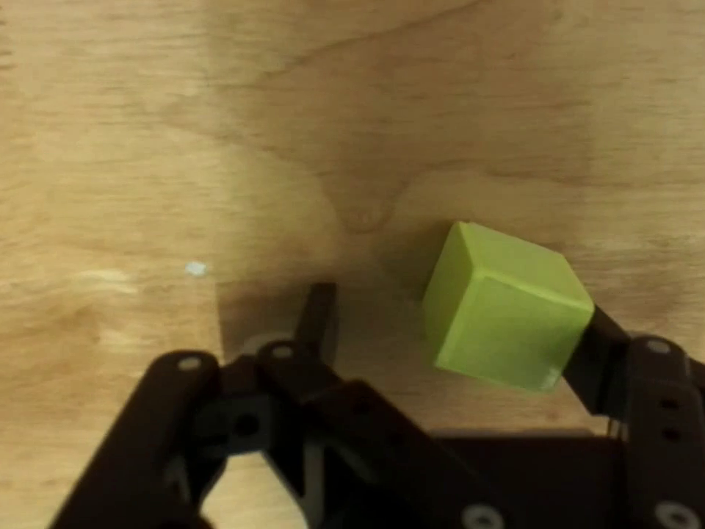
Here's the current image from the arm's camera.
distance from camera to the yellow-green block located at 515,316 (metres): 0.13
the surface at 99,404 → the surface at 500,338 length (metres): 0.12
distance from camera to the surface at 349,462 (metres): 0.09
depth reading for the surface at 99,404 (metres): 0.17
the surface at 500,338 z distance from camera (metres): 0.13
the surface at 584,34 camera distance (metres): 0.14
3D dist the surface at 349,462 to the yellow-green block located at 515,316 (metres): 0.06
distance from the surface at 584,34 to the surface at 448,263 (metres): 0.07
